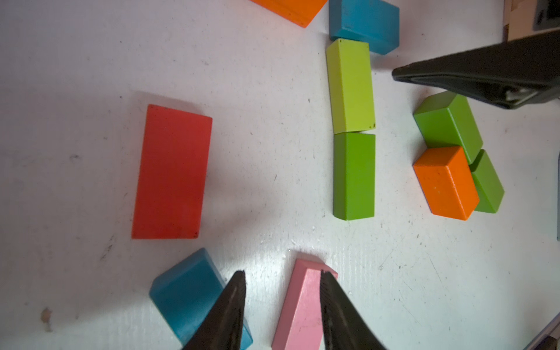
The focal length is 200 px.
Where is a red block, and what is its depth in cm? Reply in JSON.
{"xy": [173, 173], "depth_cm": 9.8}
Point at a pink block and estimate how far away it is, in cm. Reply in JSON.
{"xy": [303, 302], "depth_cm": 12.9}
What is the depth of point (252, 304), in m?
0.13
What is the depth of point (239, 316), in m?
0.09
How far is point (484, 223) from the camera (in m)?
0.25
